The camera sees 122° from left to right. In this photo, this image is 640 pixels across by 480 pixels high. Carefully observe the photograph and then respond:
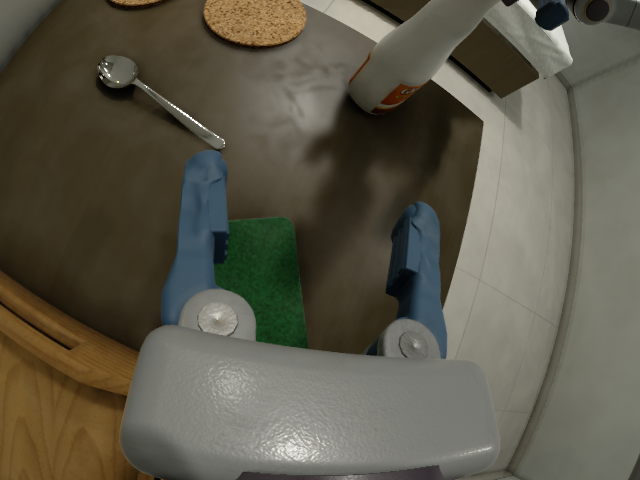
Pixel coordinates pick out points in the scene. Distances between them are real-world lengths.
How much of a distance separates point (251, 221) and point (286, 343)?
79mm

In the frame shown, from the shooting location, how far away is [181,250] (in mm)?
75

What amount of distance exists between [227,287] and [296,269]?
4.4 centimetres

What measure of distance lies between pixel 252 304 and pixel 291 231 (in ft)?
0.168

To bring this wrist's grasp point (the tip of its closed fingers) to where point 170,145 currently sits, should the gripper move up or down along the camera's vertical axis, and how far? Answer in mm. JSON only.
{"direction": "up", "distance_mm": 51}

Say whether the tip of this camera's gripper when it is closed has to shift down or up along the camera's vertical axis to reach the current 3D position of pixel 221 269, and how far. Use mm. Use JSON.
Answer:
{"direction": "down", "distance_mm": 36}

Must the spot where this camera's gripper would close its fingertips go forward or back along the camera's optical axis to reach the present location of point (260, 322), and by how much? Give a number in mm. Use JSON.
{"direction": "forward", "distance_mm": 53}

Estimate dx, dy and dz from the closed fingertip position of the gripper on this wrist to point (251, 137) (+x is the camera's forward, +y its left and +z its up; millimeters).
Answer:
(94, 51, 60)

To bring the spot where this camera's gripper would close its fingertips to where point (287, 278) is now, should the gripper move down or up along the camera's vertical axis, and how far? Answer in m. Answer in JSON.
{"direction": "down", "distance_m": 0.042}

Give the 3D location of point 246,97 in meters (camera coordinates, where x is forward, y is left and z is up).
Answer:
(0.216, 0.059, 0.114)

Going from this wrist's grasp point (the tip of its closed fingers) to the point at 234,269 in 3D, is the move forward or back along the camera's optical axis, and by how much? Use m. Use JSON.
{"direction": "forward", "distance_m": 0.051}

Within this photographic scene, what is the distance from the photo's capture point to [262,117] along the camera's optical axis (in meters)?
0.219

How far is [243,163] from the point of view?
0.212m

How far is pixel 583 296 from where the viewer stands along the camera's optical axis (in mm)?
1431

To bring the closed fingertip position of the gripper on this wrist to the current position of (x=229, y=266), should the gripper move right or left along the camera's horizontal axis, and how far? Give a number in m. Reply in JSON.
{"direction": "left", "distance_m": 0.052}

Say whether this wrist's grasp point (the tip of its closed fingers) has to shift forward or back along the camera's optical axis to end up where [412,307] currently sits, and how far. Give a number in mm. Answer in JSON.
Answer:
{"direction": "back", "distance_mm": 35}

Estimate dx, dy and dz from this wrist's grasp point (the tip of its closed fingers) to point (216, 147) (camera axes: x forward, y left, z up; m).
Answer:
(0.082, 0.074, 0.050)

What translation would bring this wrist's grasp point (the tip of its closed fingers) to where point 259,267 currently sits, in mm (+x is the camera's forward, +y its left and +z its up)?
(56, 35, -35)

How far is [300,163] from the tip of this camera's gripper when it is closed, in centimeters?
11.3

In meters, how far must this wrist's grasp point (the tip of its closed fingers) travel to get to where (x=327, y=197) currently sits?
0.110
